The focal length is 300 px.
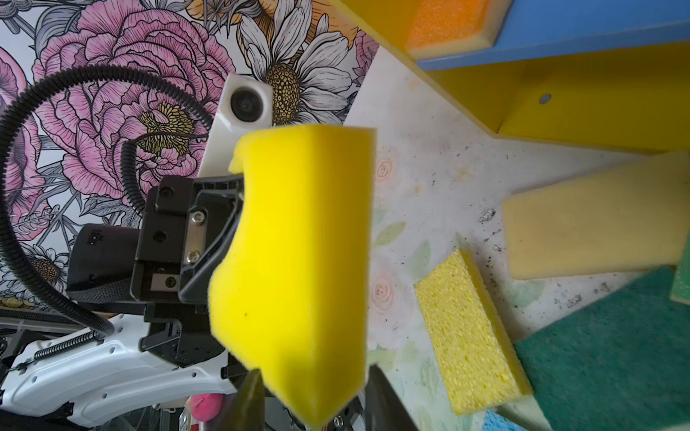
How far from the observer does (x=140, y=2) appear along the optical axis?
0.430 metres

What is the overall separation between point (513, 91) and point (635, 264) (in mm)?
183

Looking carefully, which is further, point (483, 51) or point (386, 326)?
point (386, 326)

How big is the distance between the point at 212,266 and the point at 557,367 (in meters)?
0.255

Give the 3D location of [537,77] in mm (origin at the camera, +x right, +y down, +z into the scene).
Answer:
(187, -128, 316)

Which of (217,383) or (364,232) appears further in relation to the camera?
(217,383)

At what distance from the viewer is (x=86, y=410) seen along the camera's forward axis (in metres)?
0.318

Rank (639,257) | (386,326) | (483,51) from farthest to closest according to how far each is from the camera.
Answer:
1. (386,326)
2. (639,257)
3. (483,51)

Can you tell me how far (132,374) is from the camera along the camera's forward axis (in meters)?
0.284

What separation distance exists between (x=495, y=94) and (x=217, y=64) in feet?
1.476

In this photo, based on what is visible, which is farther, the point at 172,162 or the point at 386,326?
the point at 172,162

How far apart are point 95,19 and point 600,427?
71.1 cm

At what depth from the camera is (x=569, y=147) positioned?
290 millimetres

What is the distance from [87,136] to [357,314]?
0.596m

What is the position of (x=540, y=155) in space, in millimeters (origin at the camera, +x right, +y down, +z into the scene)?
(183, -53, 306)

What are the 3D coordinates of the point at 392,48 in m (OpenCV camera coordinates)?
(0.036, -0.126, 0.244)

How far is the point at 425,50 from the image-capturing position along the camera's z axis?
0.231 m

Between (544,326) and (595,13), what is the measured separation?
0.654 ft

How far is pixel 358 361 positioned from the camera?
92mm

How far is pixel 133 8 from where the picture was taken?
16.86 inches

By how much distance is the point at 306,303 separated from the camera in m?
0.087

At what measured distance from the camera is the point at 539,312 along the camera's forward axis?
274 mm

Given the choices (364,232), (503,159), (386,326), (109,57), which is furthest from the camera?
(109,57)
